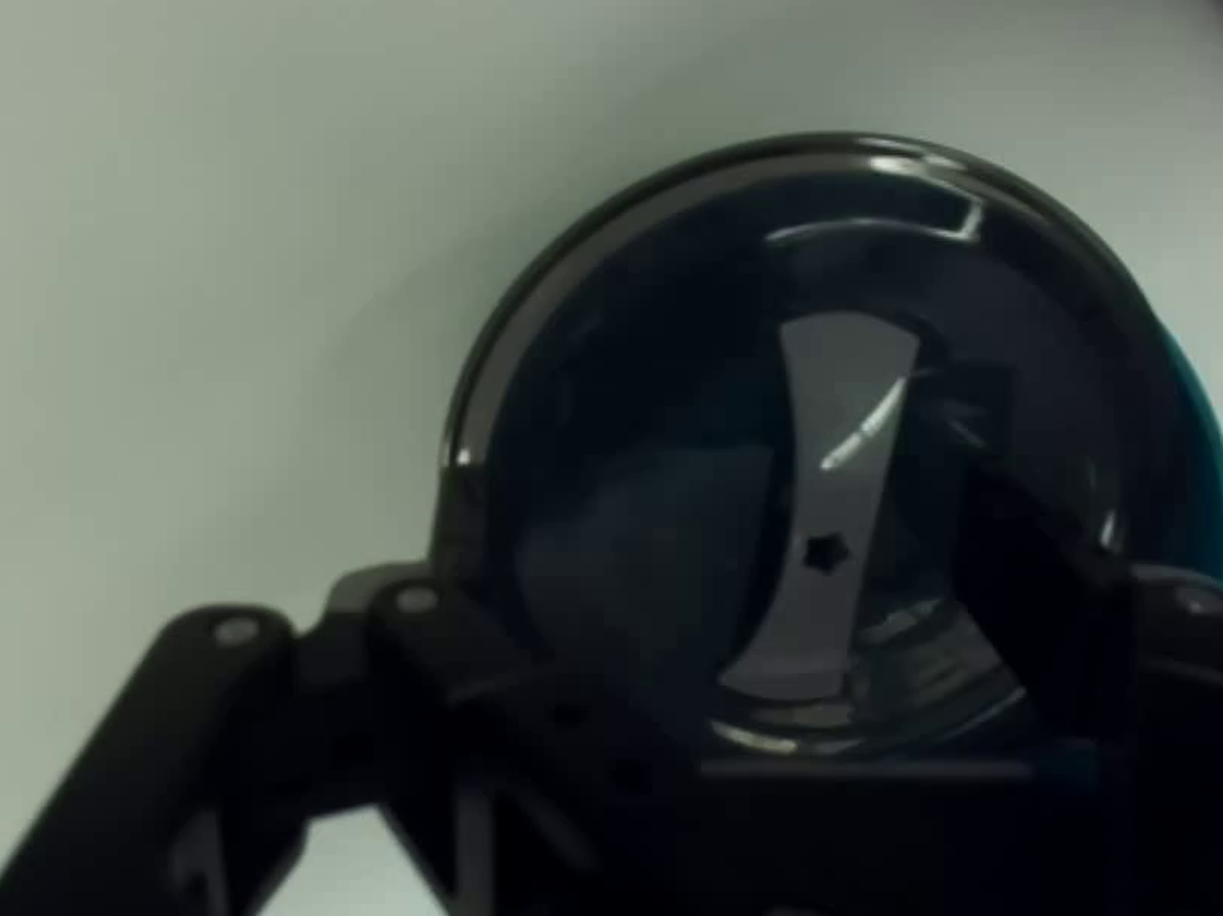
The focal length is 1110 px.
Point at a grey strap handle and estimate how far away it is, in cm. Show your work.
Location: (832, 493)
Endpoints: (781, 703), (854, 312)
Span in pixels = √((854 - 781)² + (703 - 312)²) = 398 px
True span ≈ 6.4 cm
Depth = focal length × true span / span in pixels = 1110 × 6.4 / 398 = 17.8 cm
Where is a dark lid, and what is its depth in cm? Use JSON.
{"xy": [630, 432], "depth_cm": 17.9}
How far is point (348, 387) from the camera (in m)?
0.216
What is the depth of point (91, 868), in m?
0.084
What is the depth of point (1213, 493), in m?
0.165
